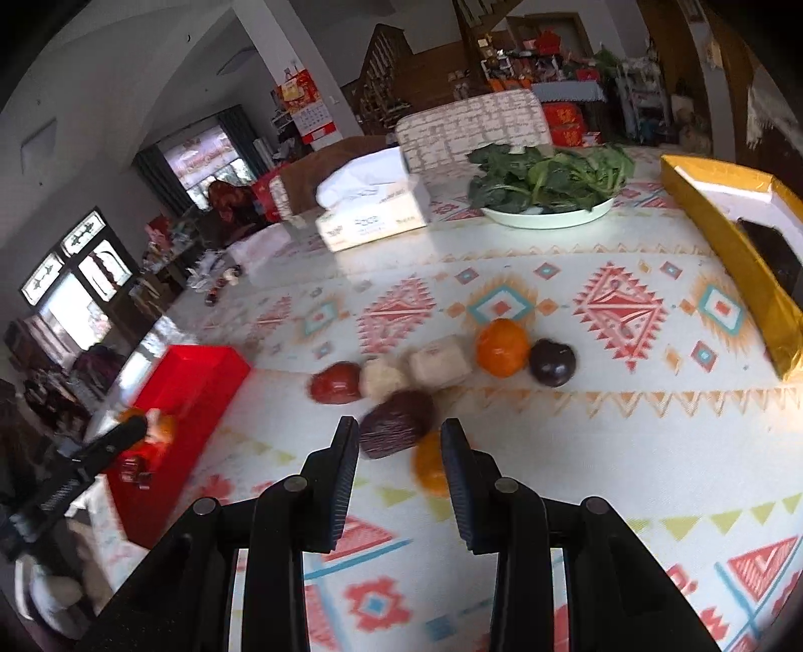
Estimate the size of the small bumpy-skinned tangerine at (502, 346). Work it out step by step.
Physical size ≈ 3.3 cm
Endpoints: (502, 318), (502, 377)
Size in pixels = 377 - 318 = 59 px
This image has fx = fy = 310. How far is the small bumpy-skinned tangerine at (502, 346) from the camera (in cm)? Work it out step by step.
Distance = focal length · physical size / size in pixels = 310 · 3.3 / 59 = 17.3 cm
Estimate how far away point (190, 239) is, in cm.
295.5
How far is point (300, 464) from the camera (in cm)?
19.2
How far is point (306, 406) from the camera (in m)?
0.229
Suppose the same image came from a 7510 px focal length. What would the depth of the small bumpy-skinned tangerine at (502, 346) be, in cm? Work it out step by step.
Distance = focal length · physical size / size in pixels = 7510 · 3.3 / 59 = 420.1 cm
